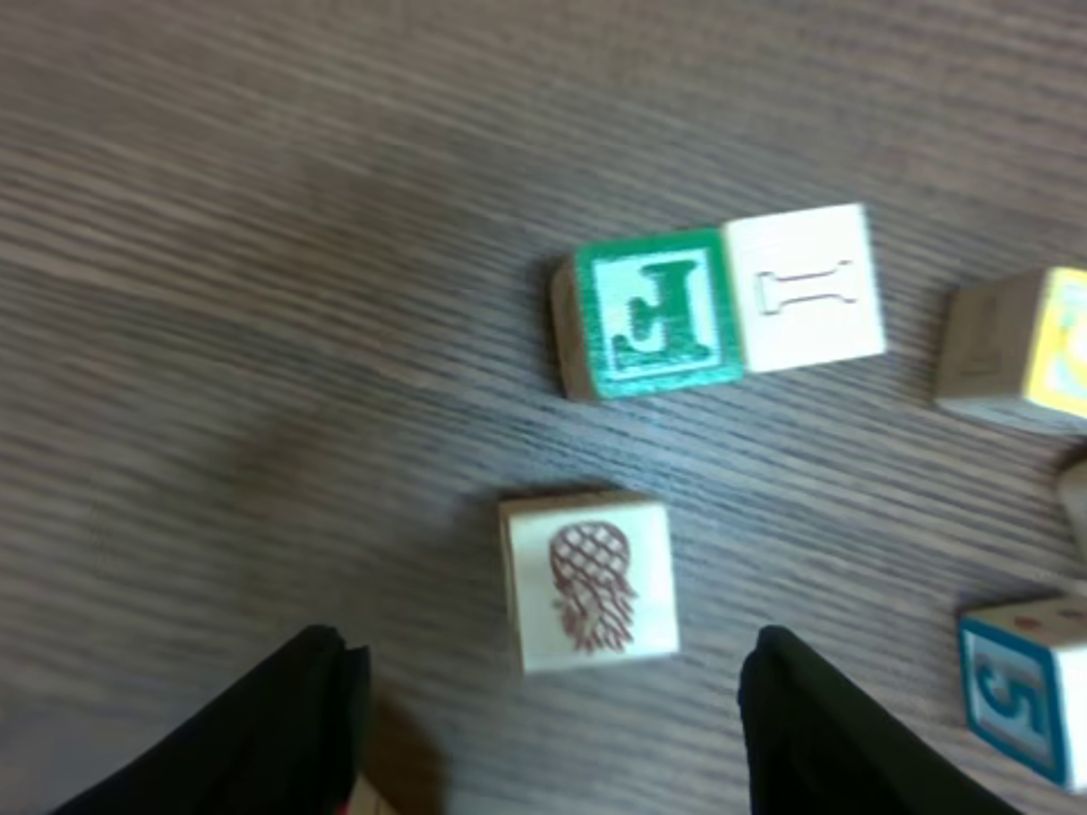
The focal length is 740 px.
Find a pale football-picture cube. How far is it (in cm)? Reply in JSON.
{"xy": [583, 542], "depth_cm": 13.8}
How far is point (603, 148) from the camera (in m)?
0.171
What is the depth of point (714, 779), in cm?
17.0
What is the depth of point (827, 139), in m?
0.176
